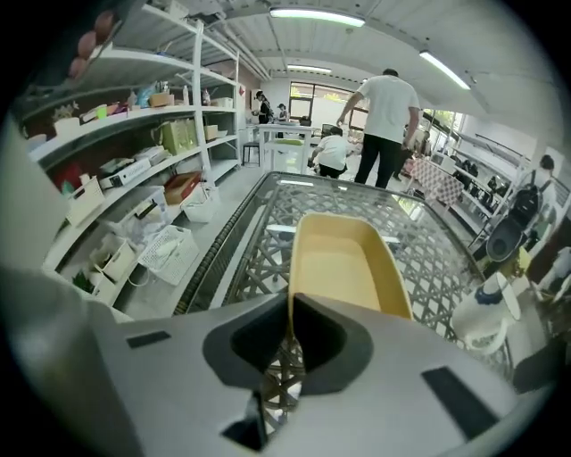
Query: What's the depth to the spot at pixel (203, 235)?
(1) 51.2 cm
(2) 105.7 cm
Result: (2)
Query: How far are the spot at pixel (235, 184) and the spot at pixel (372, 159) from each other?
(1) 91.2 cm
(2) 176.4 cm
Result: (2)
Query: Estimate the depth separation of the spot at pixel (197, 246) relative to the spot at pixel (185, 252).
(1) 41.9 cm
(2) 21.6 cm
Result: (2)
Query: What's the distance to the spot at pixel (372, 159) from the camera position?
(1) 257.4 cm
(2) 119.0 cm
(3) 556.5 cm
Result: (2)
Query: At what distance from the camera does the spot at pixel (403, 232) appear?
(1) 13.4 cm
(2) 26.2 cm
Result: (2)
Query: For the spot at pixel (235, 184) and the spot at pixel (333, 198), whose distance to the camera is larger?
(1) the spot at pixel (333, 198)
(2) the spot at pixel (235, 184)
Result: (2)
